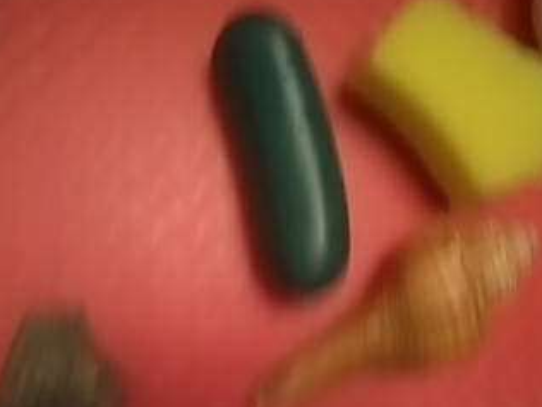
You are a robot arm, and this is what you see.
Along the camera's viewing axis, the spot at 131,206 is 15.0 cm out.
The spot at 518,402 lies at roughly 16.5 cm from the camera.
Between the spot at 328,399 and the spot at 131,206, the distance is 7.5 cm.
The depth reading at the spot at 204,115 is 15.8 cm.
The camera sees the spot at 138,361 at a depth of 14.4 cm.
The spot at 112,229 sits 14.8 cm from the camera.
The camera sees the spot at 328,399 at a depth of 15.3 cm.
